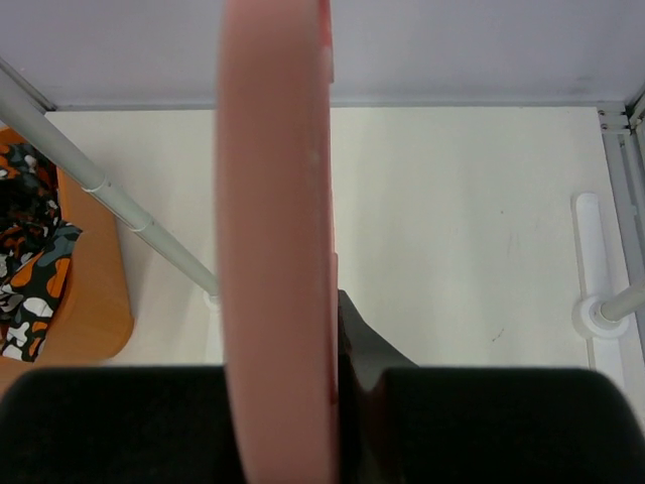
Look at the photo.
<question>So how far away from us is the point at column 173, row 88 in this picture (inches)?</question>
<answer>31.0 inches</answer>
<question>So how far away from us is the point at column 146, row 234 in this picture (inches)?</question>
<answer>15.2 inches</answer>
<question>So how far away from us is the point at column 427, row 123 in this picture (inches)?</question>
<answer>27.3 inches</answer>
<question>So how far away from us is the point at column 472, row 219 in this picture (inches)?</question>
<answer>23.7 inches</answer>
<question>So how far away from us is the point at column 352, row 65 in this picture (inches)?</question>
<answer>26.8 inches</answer>
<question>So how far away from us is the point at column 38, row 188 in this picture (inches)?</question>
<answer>20.7 inches</answer>
